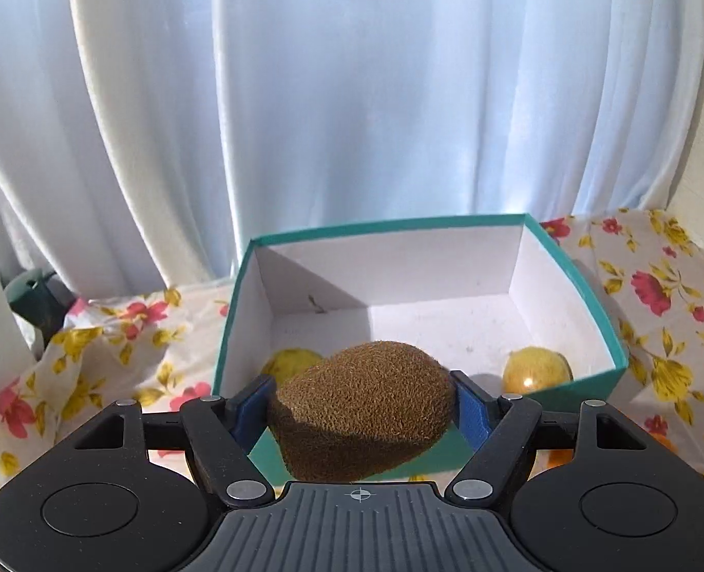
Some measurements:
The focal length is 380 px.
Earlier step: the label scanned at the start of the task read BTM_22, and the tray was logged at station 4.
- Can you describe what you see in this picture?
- My gripper has a fuzzy brown kiwi between its fingers in front of a white box with teal edges that has two yellowish fruits in it, all on a patterned cloth with pale curtains behind.
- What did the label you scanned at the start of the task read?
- The label read BTM_22.
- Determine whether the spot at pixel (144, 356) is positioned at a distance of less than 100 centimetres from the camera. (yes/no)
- Yes
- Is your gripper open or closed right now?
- It is closed around the kiwi.
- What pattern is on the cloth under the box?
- Red and yellow flowers
